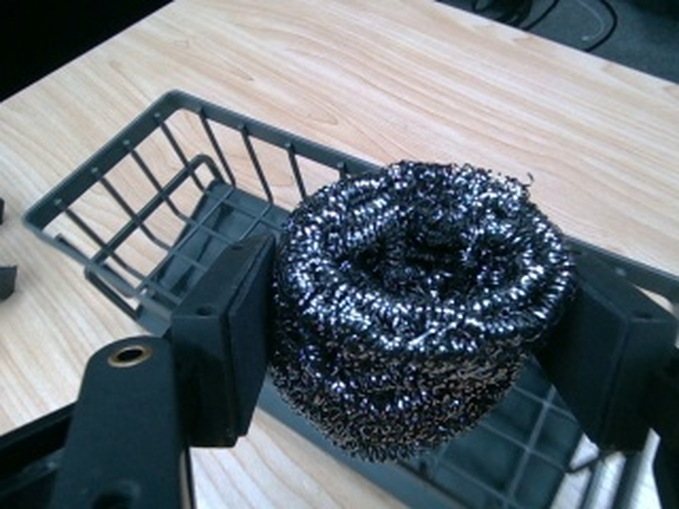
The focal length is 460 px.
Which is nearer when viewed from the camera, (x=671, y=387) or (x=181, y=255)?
(x=671, y=387)

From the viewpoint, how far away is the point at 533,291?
2.82 inches

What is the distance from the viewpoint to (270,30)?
1.426 ft

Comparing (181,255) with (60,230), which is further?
(60,230)

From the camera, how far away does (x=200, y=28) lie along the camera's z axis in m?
0.453

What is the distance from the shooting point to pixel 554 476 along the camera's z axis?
177mm

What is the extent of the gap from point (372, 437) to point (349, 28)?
0.413 m

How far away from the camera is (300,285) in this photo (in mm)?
75

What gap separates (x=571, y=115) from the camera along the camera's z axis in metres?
0.318

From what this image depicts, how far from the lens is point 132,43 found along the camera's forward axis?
1.497 ft

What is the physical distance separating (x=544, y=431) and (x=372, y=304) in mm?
151

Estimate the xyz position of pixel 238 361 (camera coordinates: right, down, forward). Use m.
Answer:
(-0.015, 0.016, 0.072)

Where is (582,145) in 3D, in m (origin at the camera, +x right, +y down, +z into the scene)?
(0.164, -0.074, 0.301)

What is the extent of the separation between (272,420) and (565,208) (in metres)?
0.210

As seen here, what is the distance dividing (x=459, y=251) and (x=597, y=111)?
0.985ft

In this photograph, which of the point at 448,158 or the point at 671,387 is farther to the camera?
the point at 448,158

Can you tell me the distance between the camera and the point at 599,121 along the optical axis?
31.1 cm
